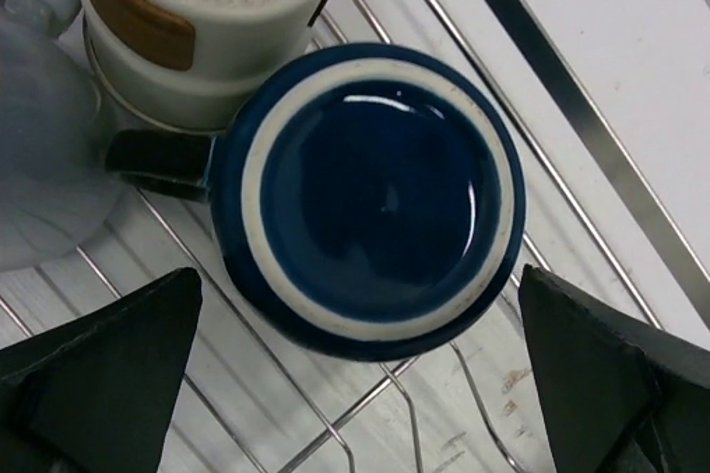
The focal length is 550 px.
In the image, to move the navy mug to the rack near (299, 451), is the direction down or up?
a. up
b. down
b. down

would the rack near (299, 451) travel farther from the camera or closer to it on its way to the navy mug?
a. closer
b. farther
a. closer

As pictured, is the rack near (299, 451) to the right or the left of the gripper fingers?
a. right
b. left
b. left

